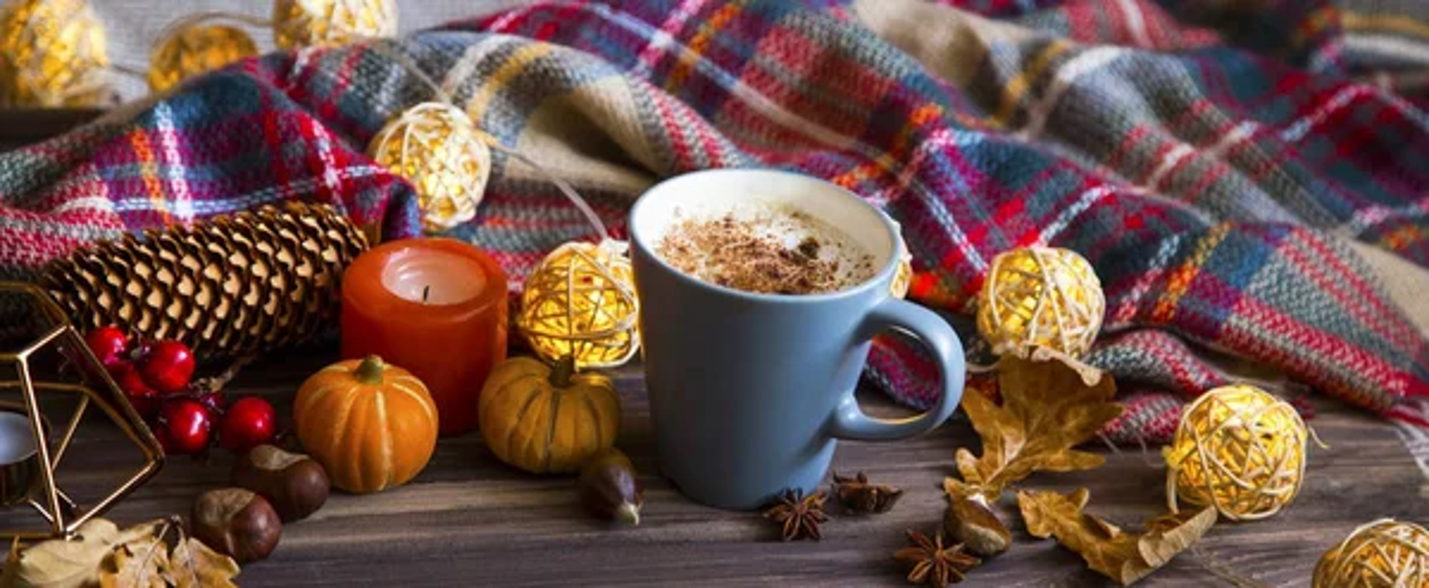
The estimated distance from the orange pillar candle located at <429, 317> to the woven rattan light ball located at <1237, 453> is 0.288 metres.
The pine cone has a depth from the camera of 0.810 metres.
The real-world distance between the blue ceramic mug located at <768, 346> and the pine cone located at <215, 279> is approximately 0.209 metres.
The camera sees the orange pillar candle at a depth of 0.793 metres.
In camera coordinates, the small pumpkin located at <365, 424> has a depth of 0.768 metres.
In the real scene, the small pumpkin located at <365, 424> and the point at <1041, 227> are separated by 0.308 metres, point to point.
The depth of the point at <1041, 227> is 0.929 metres.
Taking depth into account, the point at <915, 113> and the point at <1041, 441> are 0.190 metres apart.
